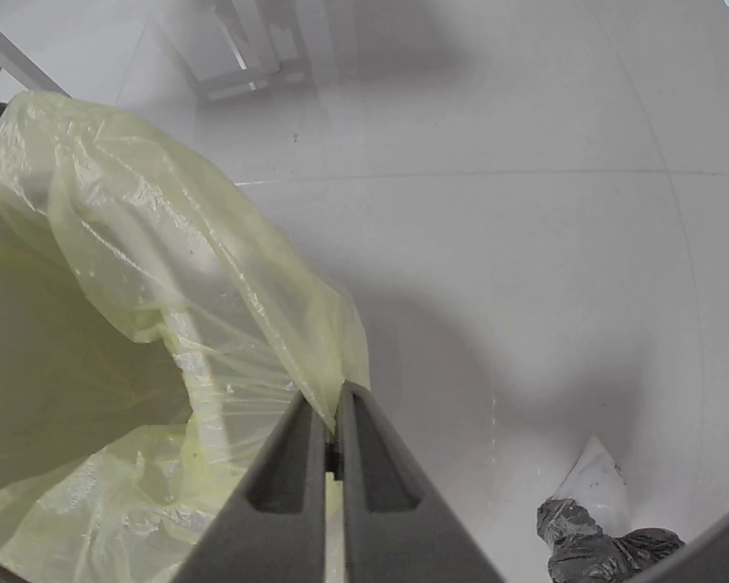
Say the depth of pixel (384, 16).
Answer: Roughly 370 millimeters.
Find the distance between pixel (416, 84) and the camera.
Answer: Roughly 355 millimeters.
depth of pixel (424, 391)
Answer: Roughly 320 millimeters.
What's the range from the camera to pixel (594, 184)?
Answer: Roughly 336 millimeters.
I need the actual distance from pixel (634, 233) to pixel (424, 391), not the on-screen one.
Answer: Roughly 299 millimeters.
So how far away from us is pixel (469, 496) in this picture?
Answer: Roughly 309 millimeters.
